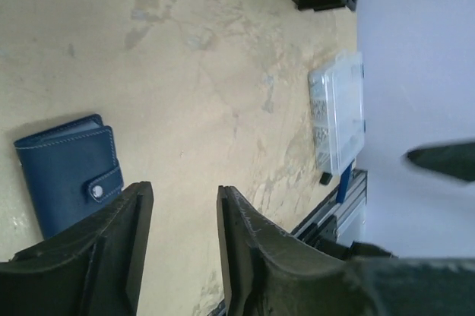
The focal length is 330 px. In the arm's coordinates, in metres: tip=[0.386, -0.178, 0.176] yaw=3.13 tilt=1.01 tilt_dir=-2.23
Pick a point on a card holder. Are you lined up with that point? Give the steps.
Card holder: pixel (67, 154)
Where the gripper would land, going straight down: (59, 153)
Offset right in the image ≈ 0.006 m
Offset up in the image ≈ -0.001 m
Image right, in the arm's axes = (cos(yaw), sin(yaw)) = (cos(3.13), sin(3.13)) = (-1.000, 0.012)
Image up, in the arm's axes = (-sin(yaw), cos(yaw)) = (-0.012, -1.000)
Move = offset right × image right + offset up × image up = 0.006 × (-1.000, 0.012) + (-0.001) × (-0.012, -1.000) = (-0.006, 0.001) m
Target = tip + move = (0.386, -0.178) + (-0.006, 0.001) = (0.380, -0.177) m
Distance to move = √((-0.006)² + 0.001²) = 0.006 m
Lined up (within 0.02 m)? 0.006 < 0.02, so yes
